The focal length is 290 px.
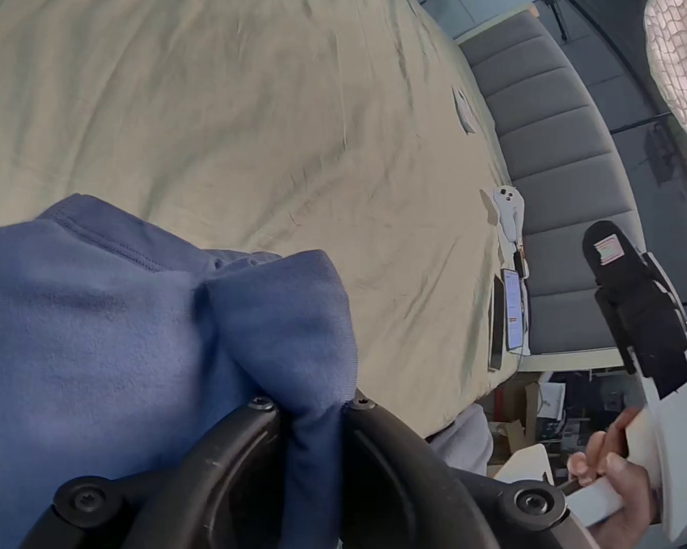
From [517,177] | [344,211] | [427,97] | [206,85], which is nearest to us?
[206,85]

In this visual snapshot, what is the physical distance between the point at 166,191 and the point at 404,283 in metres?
0.219

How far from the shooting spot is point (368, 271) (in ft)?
0.798

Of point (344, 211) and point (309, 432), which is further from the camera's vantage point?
point (344, 211)

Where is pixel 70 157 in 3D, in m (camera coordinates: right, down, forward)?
(-0.138, -0.059, 0.094)

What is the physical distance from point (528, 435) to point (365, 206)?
2020 mm

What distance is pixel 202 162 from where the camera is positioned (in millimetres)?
151

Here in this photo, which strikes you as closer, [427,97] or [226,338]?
[226,338]

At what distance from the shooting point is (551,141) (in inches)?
24.70

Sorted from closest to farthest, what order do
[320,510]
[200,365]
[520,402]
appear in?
1. [320,510]
2. [200,365]
3. [520,402]

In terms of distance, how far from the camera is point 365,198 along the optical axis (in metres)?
0.255

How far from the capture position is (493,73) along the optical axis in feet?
2.436

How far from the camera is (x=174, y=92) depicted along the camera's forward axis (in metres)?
0.139

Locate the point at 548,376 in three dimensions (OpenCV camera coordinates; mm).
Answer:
(1367, 684, 1557)

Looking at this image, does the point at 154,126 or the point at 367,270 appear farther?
the point at 367,270

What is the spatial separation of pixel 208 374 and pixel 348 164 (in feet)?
0.679

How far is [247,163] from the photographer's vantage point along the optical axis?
174 millimetres

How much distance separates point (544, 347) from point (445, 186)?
53.5 cm

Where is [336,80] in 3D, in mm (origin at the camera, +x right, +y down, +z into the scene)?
(-3, -201, 257)

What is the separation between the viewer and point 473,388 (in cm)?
36.8

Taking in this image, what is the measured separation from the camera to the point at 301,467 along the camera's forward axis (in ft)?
0.275

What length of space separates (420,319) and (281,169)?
0.197 metres

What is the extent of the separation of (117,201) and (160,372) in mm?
90
